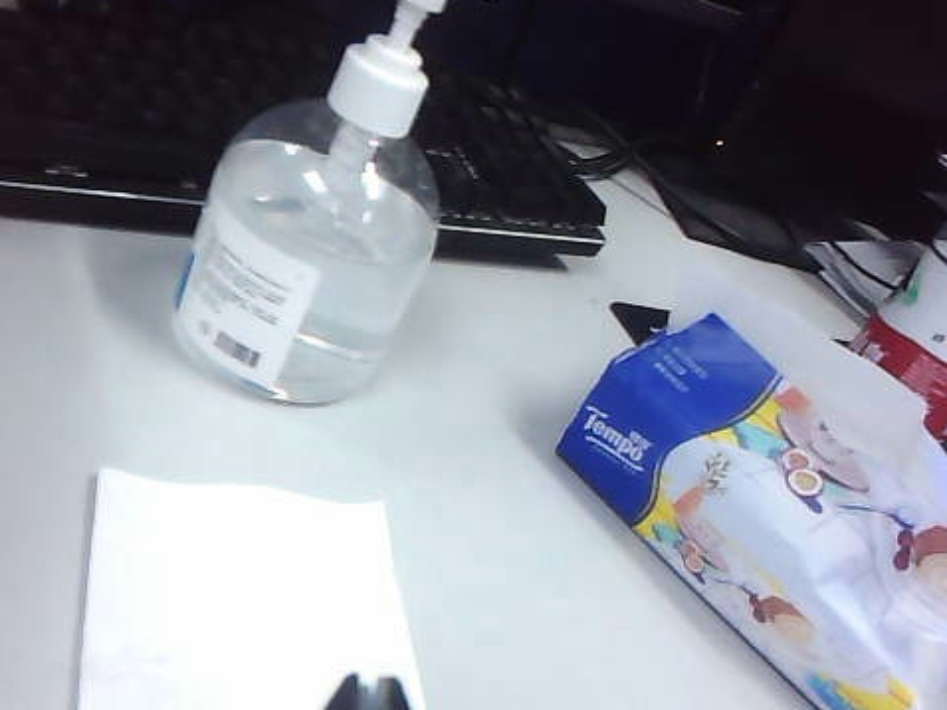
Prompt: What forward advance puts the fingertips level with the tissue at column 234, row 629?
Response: 120 mm

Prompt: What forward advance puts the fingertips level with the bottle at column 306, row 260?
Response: 212 mm

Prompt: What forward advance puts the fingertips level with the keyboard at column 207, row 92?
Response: 366 mm

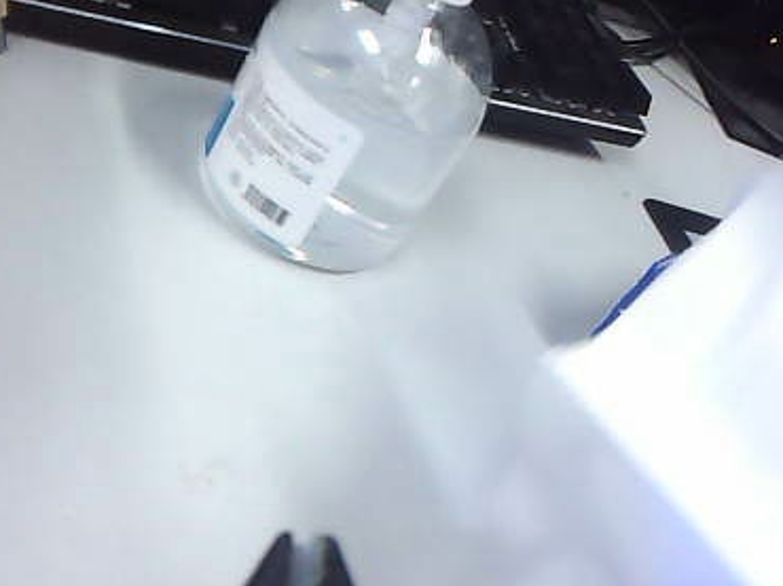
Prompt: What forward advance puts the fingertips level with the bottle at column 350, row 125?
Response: 213 mm

